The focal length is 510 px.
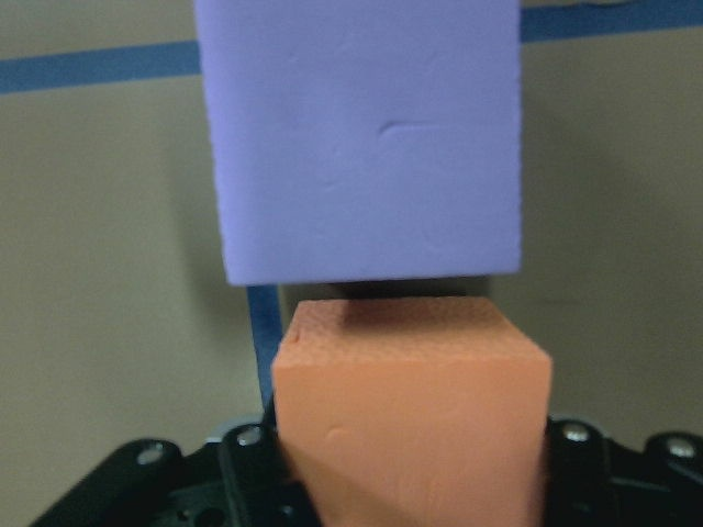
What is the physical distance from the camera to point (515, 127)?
98 millimetres

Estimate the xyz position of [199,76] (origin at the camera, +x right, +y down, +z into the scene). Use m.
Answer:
(-0.050, -0.057, 0.158)

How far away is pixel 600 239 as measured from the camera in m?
0.163

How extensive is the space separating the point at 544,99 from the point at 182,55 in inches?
4.37

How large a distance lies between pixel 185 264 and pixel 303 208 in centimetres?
8.2

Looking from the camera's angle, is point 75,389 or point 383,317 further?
point 75,389

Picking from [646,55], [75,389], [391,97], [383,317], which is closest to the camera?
[391,97]

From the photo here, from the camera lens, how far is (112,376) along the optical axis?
175mm

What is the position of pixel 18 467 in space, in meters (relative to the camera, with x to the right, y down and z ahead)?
(-0.122, 0.073, 0.182)

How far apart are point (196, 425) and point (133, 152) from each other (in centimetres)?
9.4

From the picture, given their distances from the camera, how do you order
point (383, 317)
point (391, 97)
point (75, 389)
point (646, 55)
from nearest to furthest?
1. point (391, 97)
2. point (383, 317)
3. point (646, 55)
4. point (75, 389)

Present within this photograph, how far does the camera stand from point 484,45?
0.313ft

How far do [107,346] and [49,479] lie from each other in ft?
0.184

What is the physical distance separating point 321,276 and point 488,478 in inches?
2.18

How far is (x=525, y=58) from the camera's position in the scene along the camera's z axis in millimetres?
154

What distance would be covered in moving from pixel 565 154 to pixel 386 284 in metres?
0.069

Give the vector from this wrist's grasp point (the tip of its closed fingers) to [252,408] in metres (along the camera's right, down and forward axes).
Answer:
(-0.049, 0.012, 0.017)

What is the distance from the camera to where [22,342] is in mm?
174

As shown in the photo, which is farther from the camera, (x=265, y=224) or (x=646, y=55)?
(x=646, y=55)

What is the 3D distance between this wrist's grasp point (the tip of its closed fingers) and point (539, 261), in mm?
60

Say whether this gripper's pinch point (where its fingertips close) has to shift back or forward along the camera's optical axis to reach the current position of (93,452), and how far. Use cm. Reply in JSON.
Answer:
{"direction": "forward", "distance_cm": 2.1}

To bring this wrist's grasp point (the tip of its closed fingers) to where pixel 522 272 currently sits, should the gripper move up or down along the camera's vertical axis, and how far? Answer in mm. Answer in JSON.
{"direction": "up", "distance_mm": 35}

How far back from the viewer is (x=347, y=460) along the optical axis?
10.7cm

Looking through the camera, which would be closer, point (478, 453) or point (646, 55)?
point (478, 453)

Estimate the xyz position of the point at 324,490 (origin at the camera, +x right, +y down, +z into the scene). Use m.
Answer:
(-0.008, 0.049, 0.109)

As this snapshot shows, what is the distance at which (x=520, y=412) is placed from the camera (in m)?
0.106

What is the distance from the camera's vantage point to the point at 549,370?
0.339 feet
